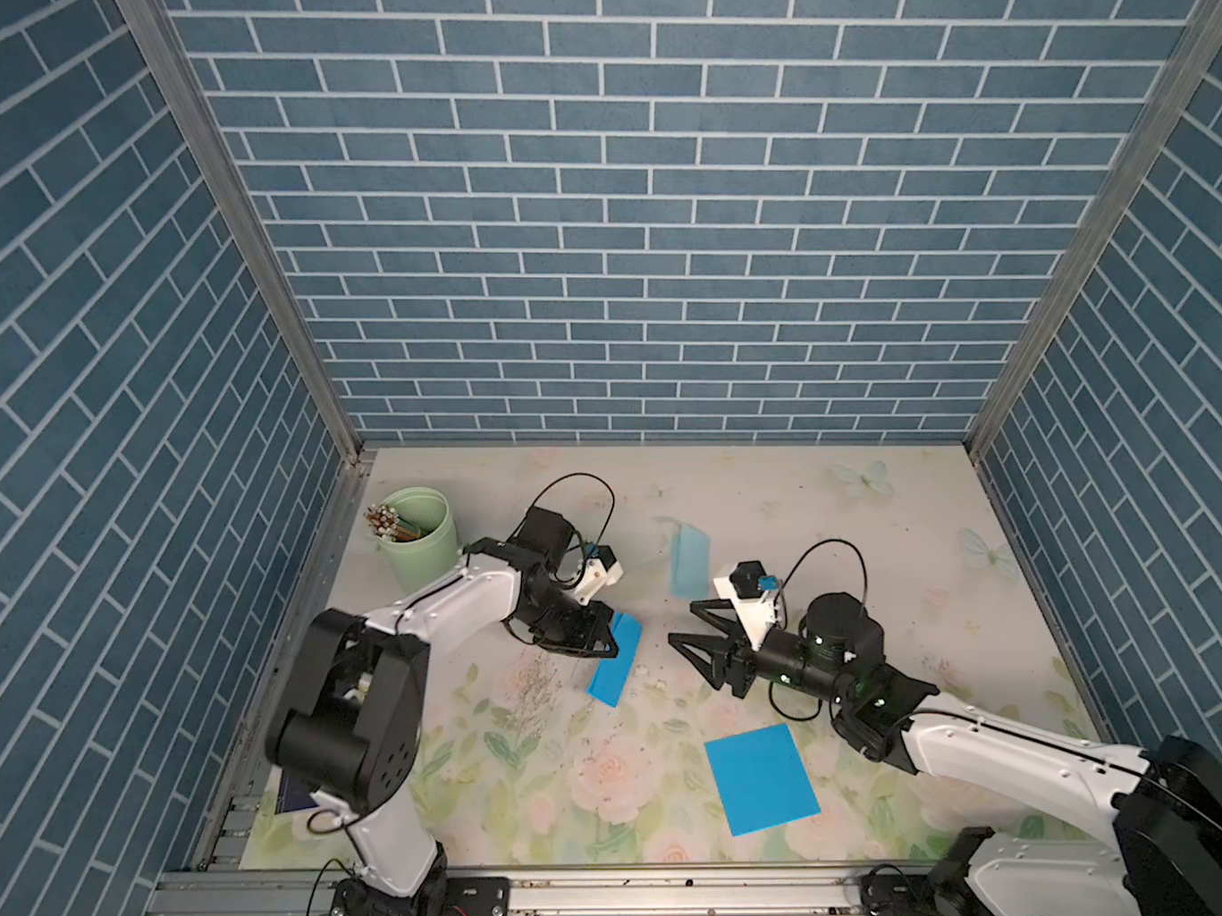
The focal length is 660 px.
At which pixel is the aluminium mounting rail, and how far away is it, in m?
(775, 909), 0.760 m
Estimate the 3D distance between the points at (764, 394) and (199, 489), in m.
0.869
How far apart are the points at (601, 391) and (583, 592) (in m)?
0.458
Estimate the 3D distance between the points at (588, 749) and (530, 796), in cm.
9.3
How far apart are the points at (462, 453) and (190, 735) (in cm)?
60.0
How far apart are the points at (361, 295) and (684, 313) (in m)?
0.501
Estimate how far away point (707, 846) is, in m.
0.805
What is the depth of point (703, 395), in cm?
118.5
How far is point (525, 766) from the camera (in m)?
0.861
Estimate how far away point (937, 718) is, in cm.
58.8
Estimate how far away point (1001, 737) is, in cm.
54.2
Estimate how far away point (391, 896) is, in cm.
62.8
